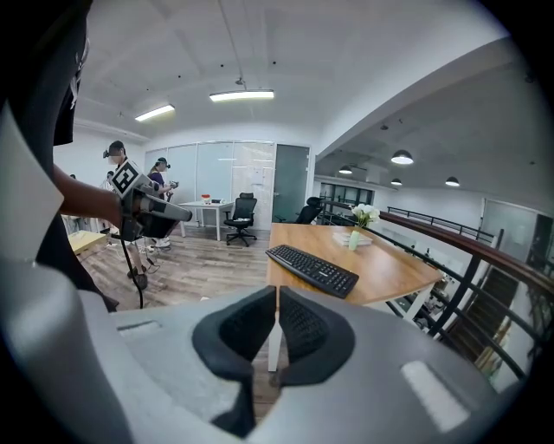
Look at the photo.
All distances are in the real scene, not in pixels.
Distance, the point at [221, 118] to the point at [238, 261]? 3.63 meters
Which one's further back, the point at [363, 258] or the point at [221, 118]? the point at [221, 118]
How far does the camera sit from the point at [239, 232]? 2.73 meters
what's the real distance the point at [239, 232] to the point at [363, 258] 2.46 meters
how far away is the point at [221, 244] from the camera in this shot 2.48 meters
